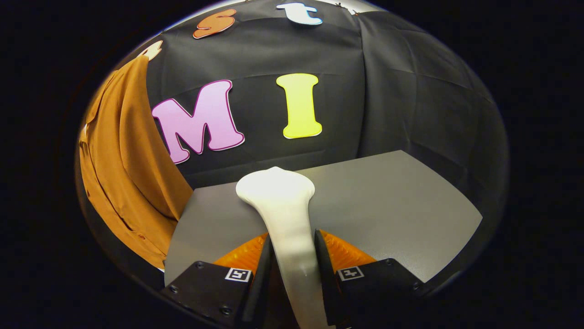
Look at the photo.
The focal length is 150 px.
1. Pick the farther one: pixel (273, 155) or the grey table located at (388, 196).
pixel (273, 155)
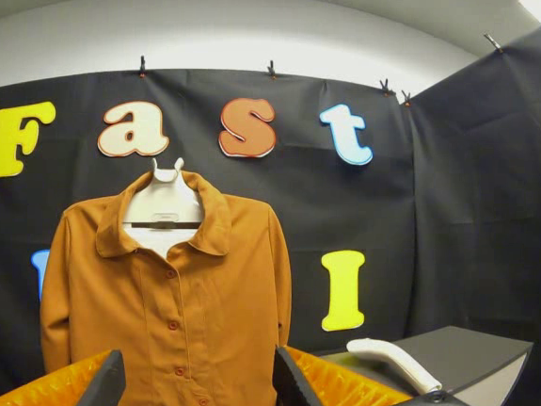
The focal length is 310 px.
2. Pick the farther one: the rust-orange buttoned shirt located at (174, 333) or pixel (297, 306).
pixel (297, 306)
